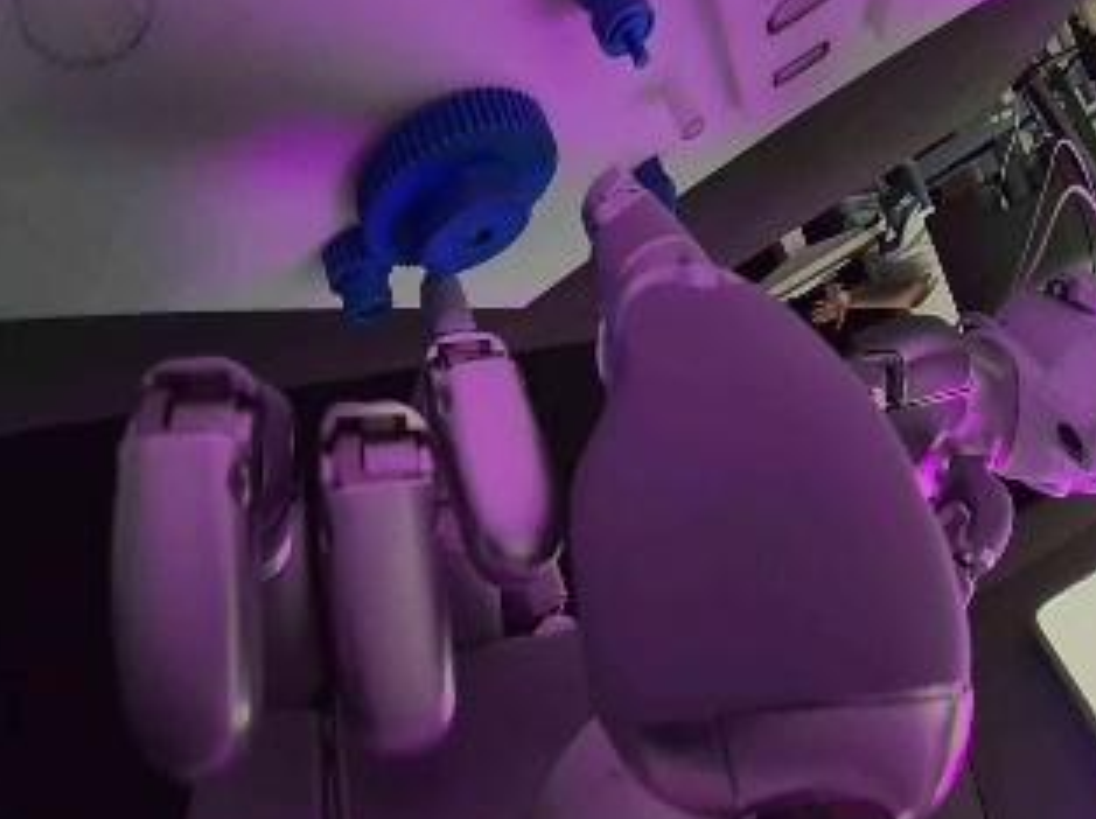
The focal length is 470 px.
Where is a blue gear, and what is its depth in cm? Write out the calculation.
Location: (456, 180)
Edges: (366, 228), (551, 135)
Apparent size = sqrt((551 - 366)^2 + (228 - 135)^2) = 207 px
Real size ≈ 5.6 cm
Depth = focal length * real size / apparent size = 470 * 5.6 / 207 = 12.7 cm
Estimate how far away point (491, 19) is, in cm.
9.6
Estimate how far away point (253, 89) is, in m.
0.078
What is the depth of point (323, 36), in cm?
7.8
